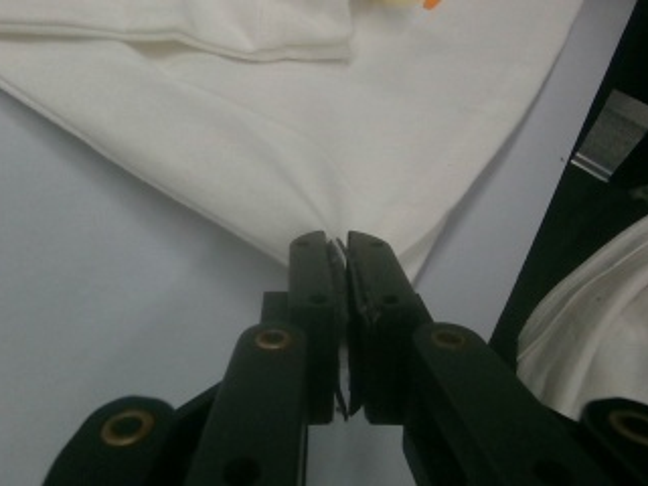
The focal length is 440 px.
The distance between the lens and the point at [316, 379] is 0.078 metres.
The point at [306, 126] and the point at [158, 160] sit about 0.058 metres from each other.
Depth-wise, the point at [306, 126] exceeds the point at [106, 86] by 0.023 metres.
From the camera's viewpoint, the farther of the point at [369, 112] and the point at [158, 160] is the point at [369, 112].
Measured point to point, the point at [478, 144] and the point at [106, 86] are 0.137 metres apart.
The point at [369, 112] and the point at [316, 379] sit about 0.122 metres from each other.
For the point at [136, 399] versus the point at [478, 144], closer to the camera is the point at [136, 399].
